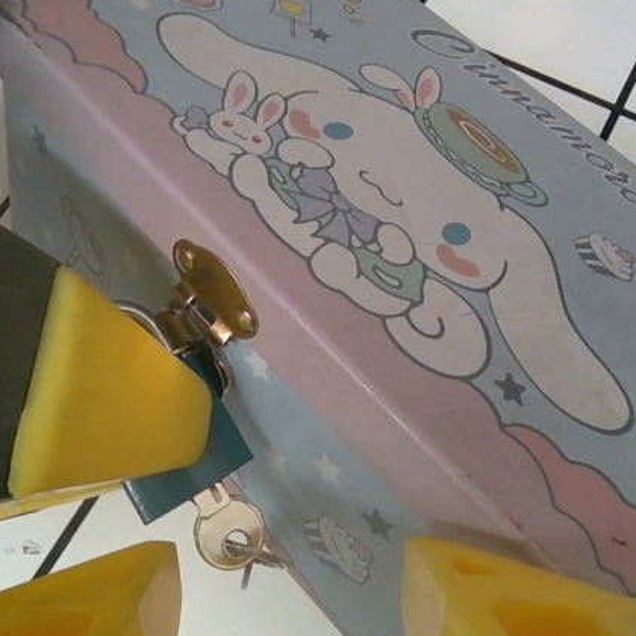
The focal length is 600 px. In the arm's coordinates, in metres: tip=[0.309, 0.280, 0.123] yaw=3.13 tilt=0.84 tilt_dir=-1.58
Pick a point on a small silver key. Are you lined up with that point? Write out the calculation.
Small silver key: pixel (227, 529)
Spot straight below the gripper: (290, 578)
Gap right in the image ≈ -0.012 m
Gap up in the image ≈ 0.009 m
Image right, in the arm's axes = (cos(yaw), sin(yaw)) = (cos(3.13), sin(3.13)) = (-1.000, 0.012)
Image up, in the arm's axes = (-sin(yaw), cos(yaw)) = (-0.012, -1.000)
Move = gap right × image right + gap up × image up = -0.012 × (-1.000, 0.012) + 0.009 × (-0.012, -1.000) = (0.012, -0.009) m
Goal = tip + move = (0.309, 0.280) + (0.012, -0.009) = (0.321, 0.271) m
Distance to move = √(0.012² + (-0.009)²) = 0.015 m
Lined up (within 0.02 m)? 0.015 < 0.02, so yes
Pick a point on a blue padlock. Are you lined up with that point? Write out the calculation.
Blue padlock: pixel (191, 473)
Spot straight below the gripper: (290, 578)
Gap right in the image ≈ -0.018 m
Gap up in the image ≈ 0.019 m
Image right, in the arm's axes = (cos(yaw), sin(yaw)) = (cos(3.13), sin(3.13)) = (-1.000, 0.012)
Image up, in the arm's axes = (-sin(yaw), cos(yaw)) = (-0.012, -1.000)
Move = gap right × image right + gap up × image up = -0.018 × (-1.000, 0.012) + 0.019 × (-0.012, -1.000) = (0.018, -0.019) m
Goal = tip + move = (0.309, 0.280) + (0.018, -0.019) = (0.327, 0.261) m
Distance to move = √(0.018² + (-0.019)²) = 0.026 m
Lined up (within 0.02 m)? 0.026 ≥ 0.02, so no
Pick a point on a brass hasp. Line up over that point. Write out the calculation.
Brass hasp: pixel (205, 293)
Spot straight below the gripper: (290, 578)
Gap right in the image ≈ -0.016 m
Gap up in the image ≈ 0.050 m
Image right, in the arm's axes = (cos(yaw), sin(yaw)) = (cos(3.13), sin(3.13)) = (-1.000, 0.012)
Image up, in the arm's axes = (-sin(yaw), cos(yaw)) = (-0.012, -1.000)
Move = gap right × image right + gap up × image up = -0.016 × (-1.000, 0.012) + 0.050 × (-0.012, -1.000) = (0.015, -0.050) m
Goal = tip + move = (0.309, 0.280) + (0.015, -0.050) = (0.324, 0.230) m
Distance to move = √(0.015² + (-0.050)²) = 0.052 m
Lined up before the move (within 0.02 m)? 0.052 ≥ 0.02, so no
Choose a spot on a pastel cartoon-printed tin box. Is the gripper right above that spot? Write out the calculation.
Pastel cartoon-printed tin box: pixel (429, 268)
Spot straight below the gripper: (290, 578)
Gap right in the image ≈ 0.026 m
Gap up in the image ≈ 0.052 m
Image right, in the arm's axes = (cos(yaw), sin(yaw)) = (cos(3.13), sin(3.13)) = (-1.000, 0.012)
Image up, in the arm's axes = (-sin(yaw), cos(yaw)) = (-0.012, -1.000)
Move = gap right × image right + gap up × image up = 0.026 × (-1.000, 0.012) + 0.052 × (-0.012, -1.000) = (-0.027, -0.052) m
Goal = tip + move = (0.309, 0.280) + (-0.027, -0.052) = (0.282, 0.228) m
Distance to move = √((-0.027)² + (-0.052)²) = 0.059 m
Lined up (within 0.02 m)? 0.059 ≥ 0.02, so no
